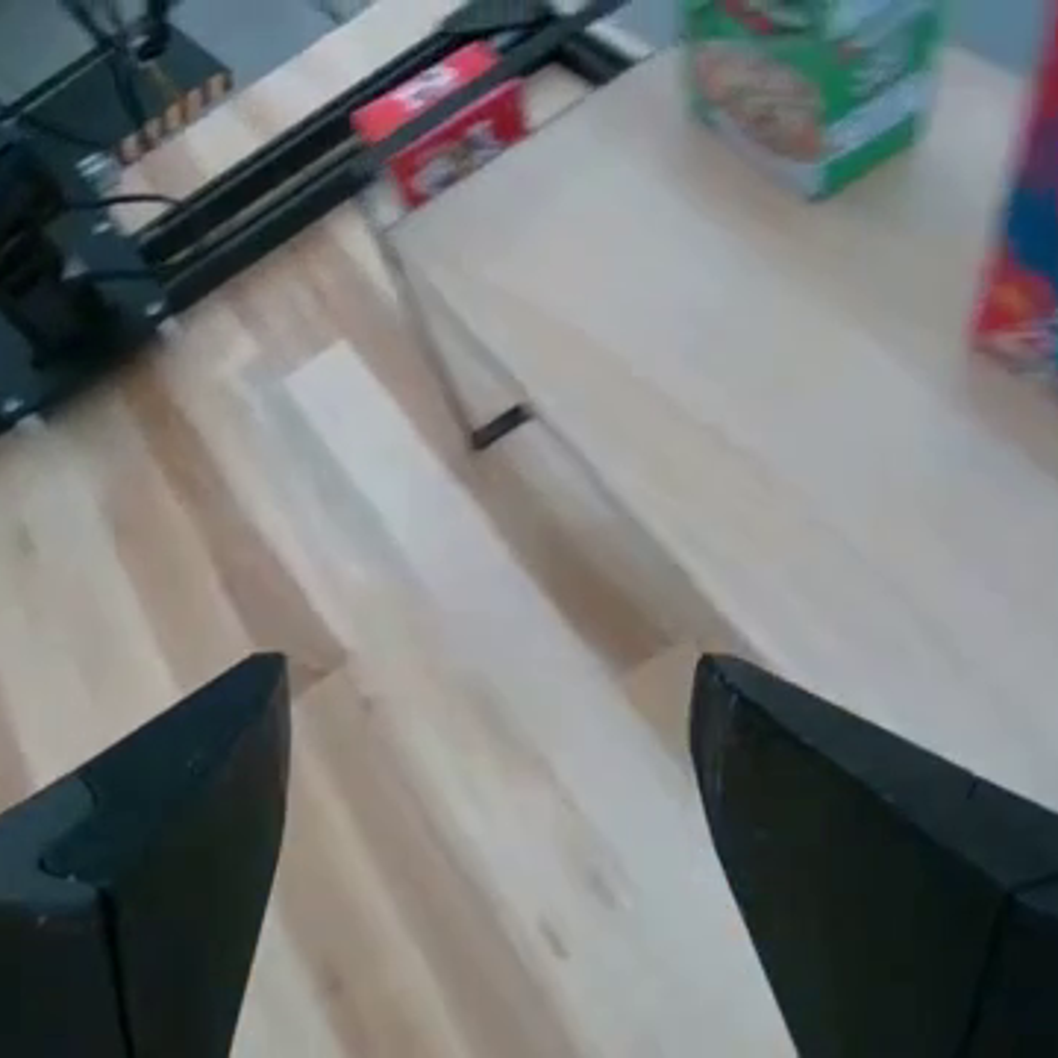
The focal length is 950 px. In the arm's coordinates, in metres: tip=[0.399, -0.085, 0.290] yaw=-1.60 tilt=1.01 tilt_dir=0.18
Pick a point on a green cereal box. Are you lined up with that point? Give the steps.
Green cereal box: pixel (812, 69)
Where the gripper would land if lowered vertically: (698, 1038)
Error right in the image ~ 0.088 m
Error up in the image ~ 0.225 m
Image right, in the arm's axes = (cos(yaw), sin(yaw)) = (cos(-1.60), sin(-1.60)) = (-0.029, -1.000)
Image up, in the arm's axes = (-sin(yaw), cos(yaw)) = (1.000, -0.029)
Move = error right * image right + error up * image up = 0.088 * (-0.029, -1.000) + 0.225 * (1.000, -0.029) = (0.222, -0.095) m
Goal = tip + move = (0.399, -0.085) + (0.222, -0.095) = (0.621, -0.180) m
Distance to move = sqrt(0.222**2 + (-0.095)**2) = 0.241 m
Lined up (within 0.02 m)? 0.241 >= 0.02, so no
